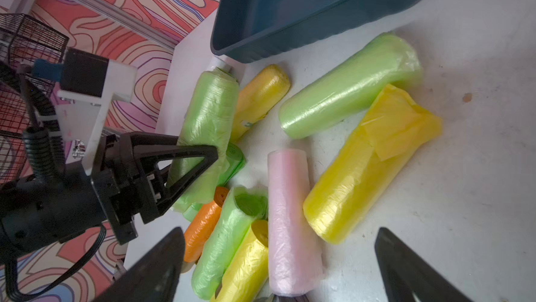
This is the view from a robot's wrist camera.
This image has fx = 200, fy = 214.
Query: Cropping slivers off the image's lower edge, which object is lost sooner, the pink roll at (296, 269) or the yellow roll at (396, 126)?
Result: the pink roll
Query: A guess about which side of the pink roll at (296, 269) the yellow roll at (396, 126) is on turned out incorrect. Which side was guessed, right or left?
Result: left
Query: If the yellow roll at (396, 126) is handed over to where the pink roll at (296, 269) sits, which way does it travel in the image, right or left?
Result: left
Query: Turn the image a quarter turn counterclockwise. Which of the pink roll at (296, 269) or the yellow roll at (396, 126) would then be further right?
Result: the pink roll
